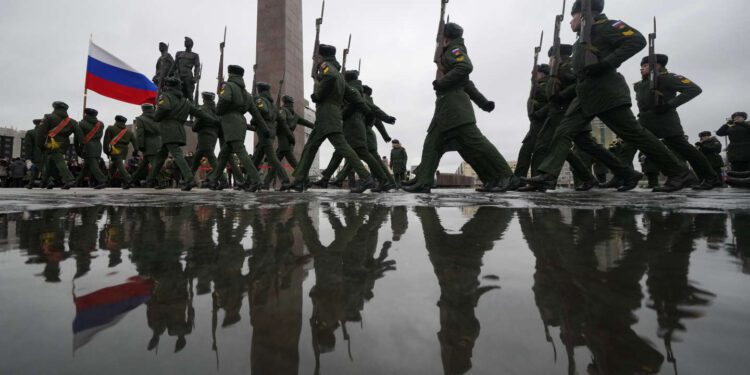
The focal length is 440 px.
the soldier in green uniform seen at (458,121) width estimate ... 0.42 m
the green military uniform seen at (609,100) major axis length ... 1.42 m
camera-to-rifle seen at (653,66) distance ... 4.86 m
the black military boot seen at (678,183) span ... 0.38 m
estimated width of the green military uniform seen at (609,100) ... 0.50 m
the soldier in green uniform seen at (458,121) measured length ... 1.63 m
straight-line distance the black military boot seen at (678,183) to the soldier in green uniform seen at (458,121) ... 1.97 m
